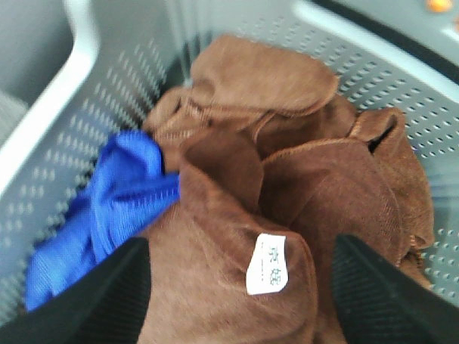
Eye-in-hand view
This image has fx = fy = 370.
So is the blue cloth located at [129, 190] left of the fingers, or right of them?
left
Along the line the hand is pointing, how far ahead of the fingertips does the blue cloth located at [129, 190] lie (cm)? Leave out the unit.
11.3
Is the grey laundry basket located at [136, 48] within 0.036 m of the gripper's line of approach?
No
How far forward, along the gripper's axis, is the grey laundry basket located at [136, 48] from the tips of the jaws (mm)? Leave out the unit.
113
